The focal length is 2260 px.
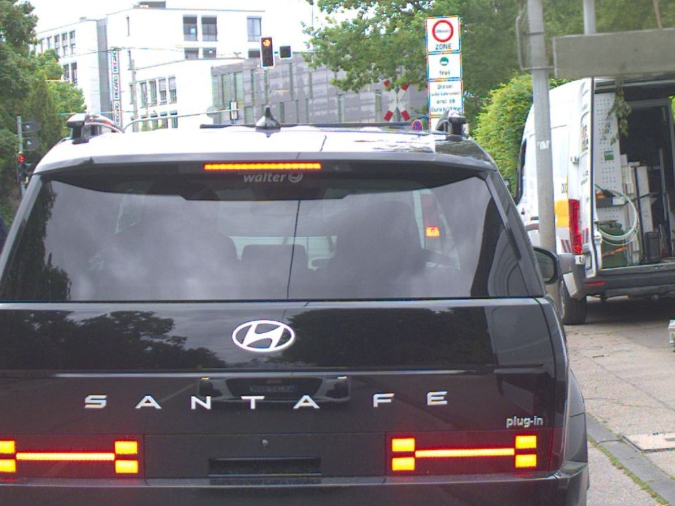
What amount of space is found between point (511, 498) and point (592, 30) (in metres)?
17.1

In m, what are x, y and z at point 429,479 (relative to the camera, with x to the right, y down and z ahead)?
(0.25, 0.60, 6.03)

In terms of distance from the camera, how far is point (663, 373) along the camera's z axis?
17914mm

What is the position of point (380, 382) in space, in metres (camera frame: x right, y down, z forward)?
(0.11, 0.34, 6.02)

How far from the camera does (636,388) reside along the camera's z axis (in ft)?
55.5

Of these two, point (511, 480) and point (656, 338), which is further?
point (656, 338)

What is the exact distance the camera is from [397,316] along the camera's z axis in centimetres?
597

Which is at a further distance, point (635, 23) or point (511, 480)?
point (635, 23)

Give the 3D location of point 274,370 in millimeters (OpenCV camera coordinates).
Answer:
(-168, 307, 5971)

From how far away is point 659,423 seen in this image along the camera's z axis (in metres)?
14.5

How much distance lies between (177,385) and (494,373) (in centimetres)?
84

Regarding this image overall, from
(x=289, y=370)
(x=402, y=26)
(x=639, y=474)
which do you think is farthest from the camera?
(x=402, y=26)

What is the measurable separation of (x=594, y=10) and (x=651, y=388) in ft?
22.7

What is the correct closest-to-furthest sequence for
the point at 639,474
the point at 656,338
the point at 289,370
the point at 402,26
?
1. the point at 289,370
2. the point at 639,474
3. the point at 656,338
4. the point at 402,26

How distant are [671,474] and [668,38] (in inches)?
445

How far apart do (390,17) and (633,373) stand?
146ft

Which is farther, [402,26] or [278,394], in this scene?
[402,26]

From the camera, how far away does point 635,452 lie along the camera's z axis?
43.3ft

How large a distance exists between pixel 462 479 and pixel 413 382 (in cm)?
29

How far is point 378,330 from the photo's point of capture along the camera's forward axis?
19.8 feet

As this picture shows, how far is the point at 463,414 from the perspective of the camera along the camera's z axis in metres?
5.97

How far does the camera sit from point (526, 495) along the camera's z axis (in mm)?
6048

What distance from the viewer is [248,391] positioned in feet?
19.7
